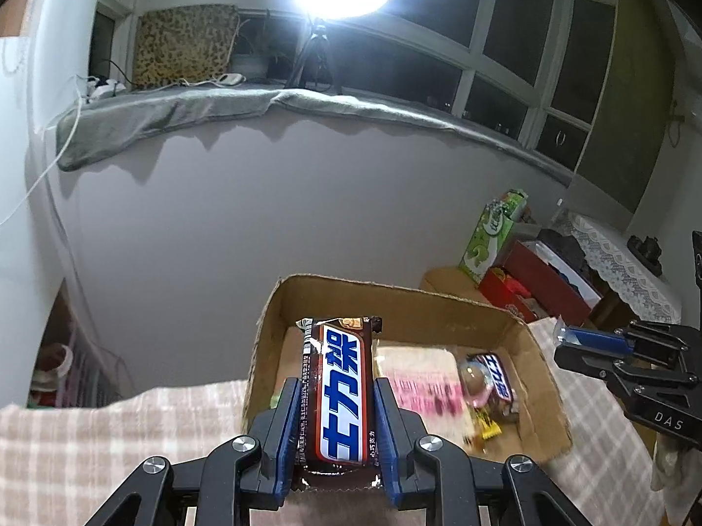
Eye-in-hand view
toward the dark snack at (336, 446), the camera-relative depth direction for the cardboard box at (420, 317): closer
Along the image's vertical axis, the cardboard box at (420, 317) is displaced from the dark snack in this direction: up.
